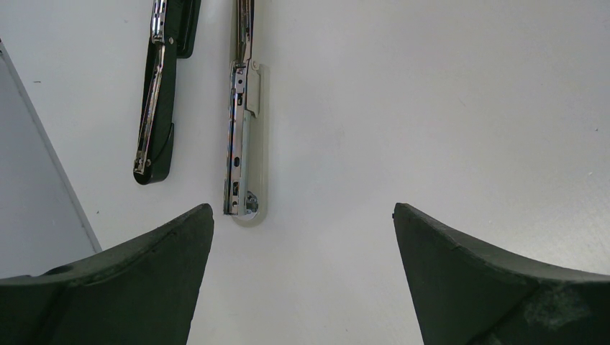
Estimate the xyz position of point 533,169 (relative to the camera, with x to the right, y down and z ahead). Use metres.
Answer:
(0.167, -0.005, 0.228)

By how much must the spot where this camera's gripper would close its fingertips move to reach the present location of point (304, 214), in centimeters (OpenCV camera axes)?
(-0.1, 1.8, 13.2)

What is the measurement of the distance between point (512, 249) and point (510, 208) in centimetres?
3.0

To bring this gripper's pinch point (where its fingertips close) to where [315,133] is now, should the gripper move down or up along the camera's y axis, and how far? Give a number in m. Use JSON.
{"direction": "up", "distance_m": 0.055}

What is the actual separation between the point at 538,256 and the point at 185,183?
317 millimetres

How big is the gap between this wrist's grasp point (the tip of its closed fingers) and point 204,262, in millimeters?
50

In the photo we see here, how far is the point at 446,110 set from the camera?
0.809ft

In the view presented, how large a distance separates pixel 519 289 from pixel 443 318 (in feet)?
0.135

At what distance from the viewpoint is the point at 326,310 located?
274mm

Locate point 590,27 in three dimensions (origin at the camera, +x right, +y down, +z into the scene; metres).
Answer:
(0.201, -0.105, 0.218)

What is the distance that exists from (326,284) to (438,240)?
0.191 m

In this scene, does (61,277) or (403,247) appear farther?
(403,247)

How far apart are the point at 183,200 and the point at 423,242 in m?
0.269

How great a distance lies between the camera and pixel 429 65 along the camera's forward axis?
25.1 centimetres

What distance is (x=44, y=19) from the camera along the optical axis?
38.5 centimetres

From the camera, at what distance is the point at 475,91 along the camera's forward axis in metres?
0.240

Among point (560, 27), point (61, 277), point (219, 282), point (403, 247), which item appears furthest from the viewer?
point (219, 282)

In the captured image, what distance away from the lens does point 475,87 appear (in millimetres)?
240

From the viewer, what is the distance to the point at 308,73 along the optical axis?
281 mm

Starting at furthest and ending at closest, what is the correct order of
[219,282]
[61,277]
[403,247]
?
[219,282] > [403,247] > [61,277]

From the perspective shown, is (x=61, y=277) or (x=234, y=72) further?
(x=234, y=72)

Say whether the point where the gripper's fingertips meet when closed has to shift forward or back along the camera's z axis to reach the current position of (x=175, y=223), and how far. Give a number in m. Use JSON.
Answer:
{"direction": "back", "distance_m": 0.036}

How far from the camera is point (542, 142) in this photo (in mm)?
226

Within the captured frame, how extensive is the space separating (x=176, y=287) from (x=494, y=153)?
0.235 meters

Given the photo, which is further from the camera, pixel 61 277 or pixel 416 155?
pixel 416 155

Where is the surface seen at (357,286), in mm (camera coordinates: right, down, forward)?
(43, 95, 266)

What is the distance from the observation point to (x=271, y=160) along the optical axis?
0.292 meters
